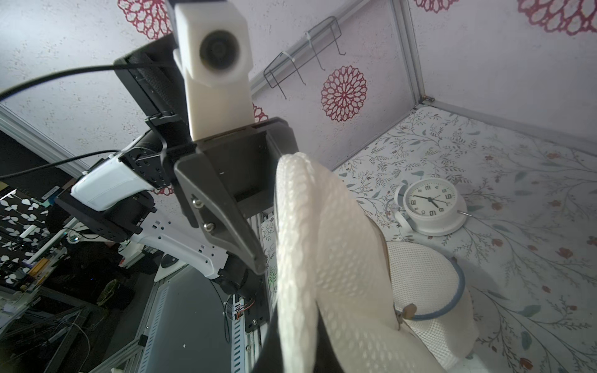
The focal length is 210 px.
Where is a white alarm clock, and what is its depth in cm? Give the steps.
Location: (434, 205)
Edges: (430, 177), (431, 235)
Size in pixels = √((431 − 430)² + (235 − 177)²) = 58 px
Physical size ≈ 12.0 cm
Distance from the camera = focal length × physical size / size in pixels = 210 × 12.0 / 58 = 43.4 cm
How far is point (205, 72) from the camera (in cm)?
11.8
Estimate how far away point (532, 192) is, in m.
0.393
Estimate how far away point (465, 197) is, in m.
0.452
